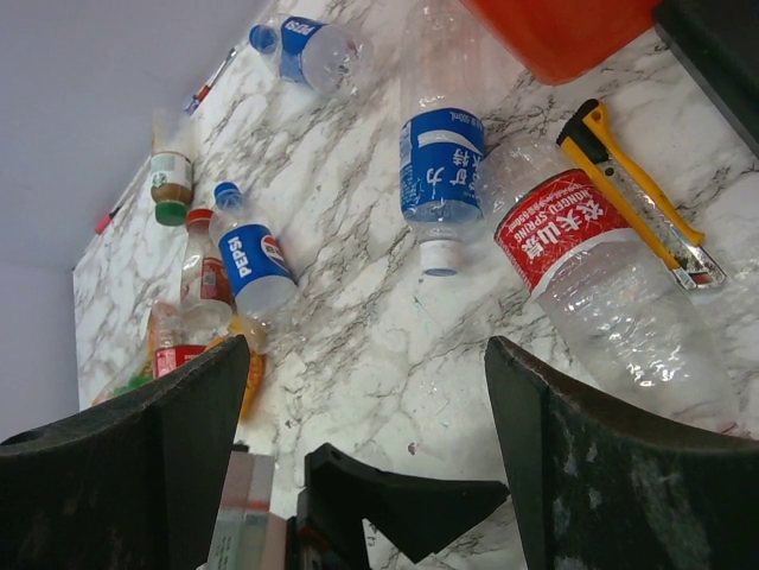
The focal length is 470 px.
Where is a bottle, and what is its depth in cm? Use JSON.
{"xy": [607, 293], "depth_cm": 25.7}
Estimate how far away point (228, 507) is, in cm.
17.5
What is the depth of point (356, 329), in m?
0.431
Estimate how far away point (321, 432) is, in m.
0.440
